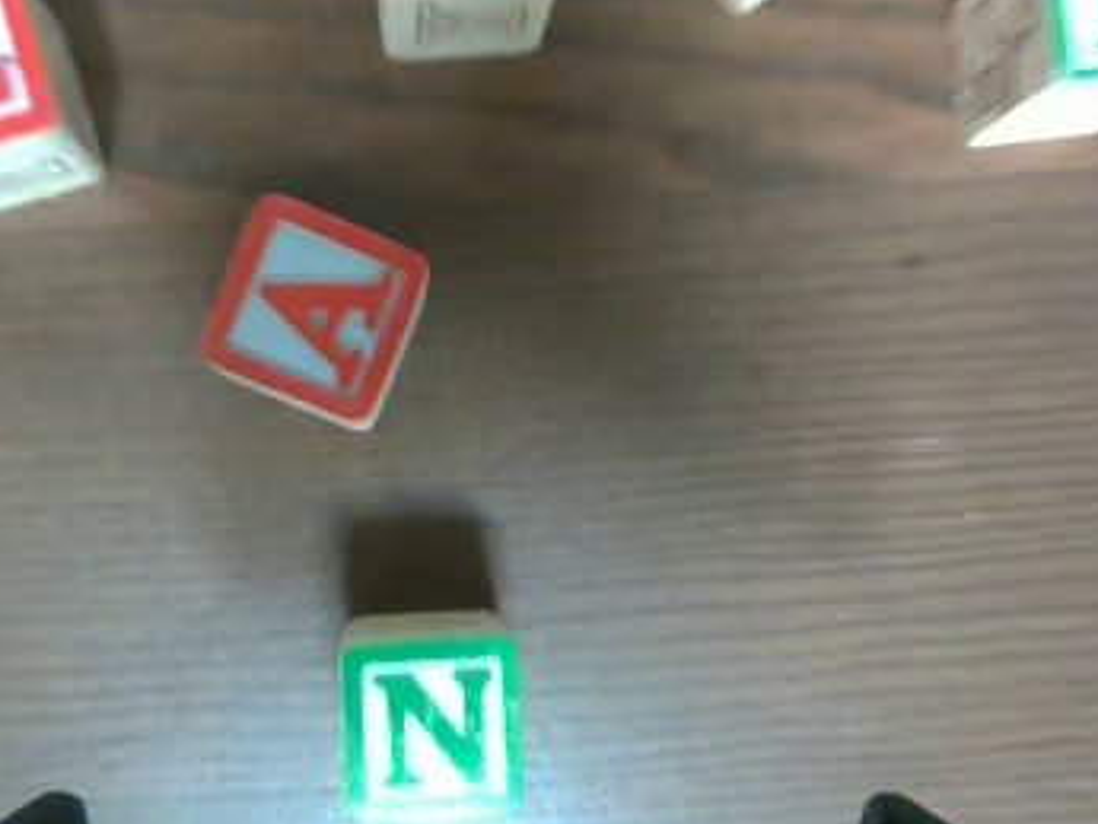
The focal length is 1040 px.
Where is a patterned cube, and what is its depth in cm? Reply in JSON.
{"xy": [431, 663], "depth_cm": 16.9}
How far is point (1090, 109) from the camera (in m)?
0.190
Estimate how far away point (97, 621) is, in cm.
19.6
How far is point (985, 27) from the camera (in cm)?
19.4
